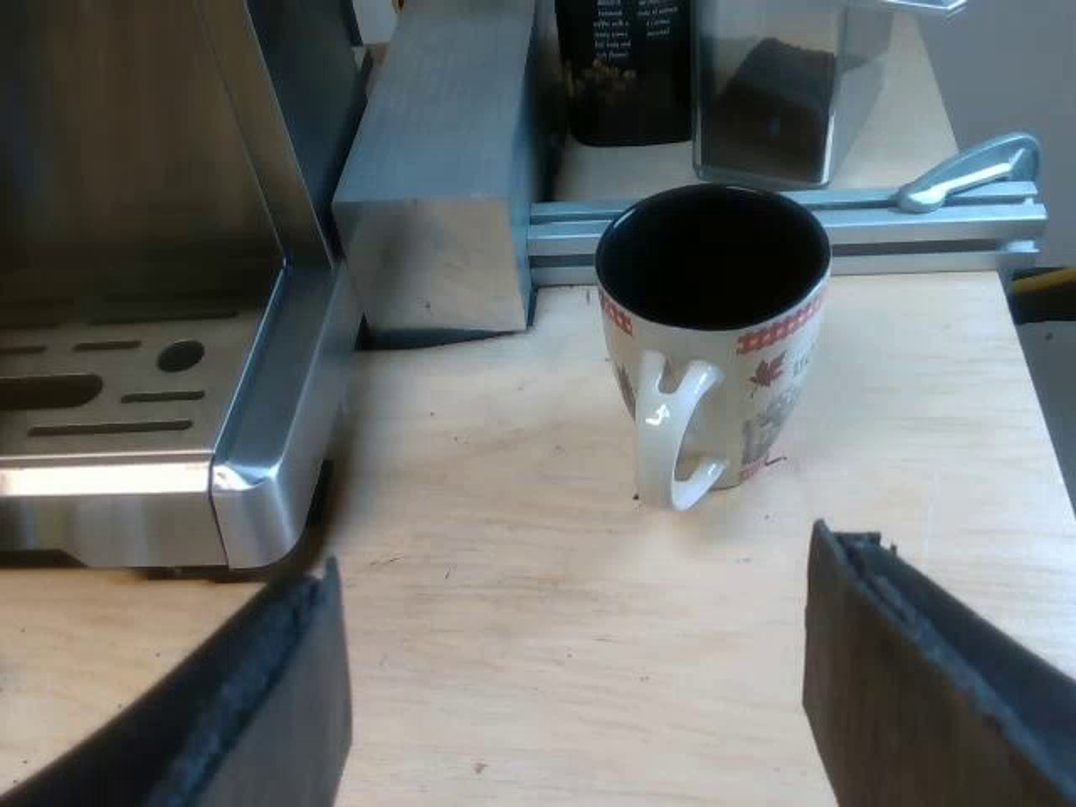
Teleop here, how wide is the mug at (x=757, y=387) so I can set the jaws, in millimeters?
around 73 millimeters
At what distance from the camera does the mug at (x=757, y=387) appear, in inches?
around 14.2 inches
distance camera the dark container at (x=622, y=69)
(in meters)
around 0.562 meters
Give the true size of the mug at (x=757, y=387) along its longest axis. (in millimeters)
around 115 millimeters
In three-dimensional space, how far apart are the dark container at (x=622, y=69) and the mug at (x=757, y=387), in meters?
around 0.272 meters
